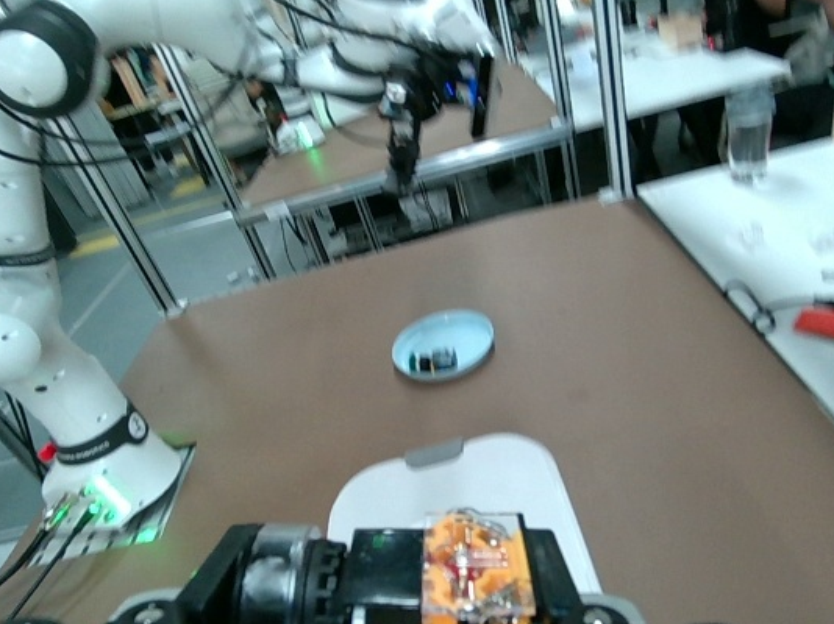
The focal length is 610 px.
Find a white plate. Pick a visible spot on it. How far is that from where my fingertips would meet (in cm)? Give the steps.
Where the fingertips would meet: at (396, 556), depth ≈ 16.4 cm
White plate: at (466, 333), depth ≈ 110.5 cm
Forward = object depth - fingertip depth = 110.5 - 16.4 = 94.1 cm
Right of the fingertips ≈ 6.5 cm
Down from the fingertips ≈ -6.6 cm
Straight-line distance = √(forward² + right² + down²) = √(94.1² + 6.5² + (-6.6)²) = 94.6 cm
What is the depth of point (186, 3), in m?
0.663
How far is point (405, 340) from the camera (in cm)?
112.0
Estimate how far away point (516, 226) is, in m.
1.444
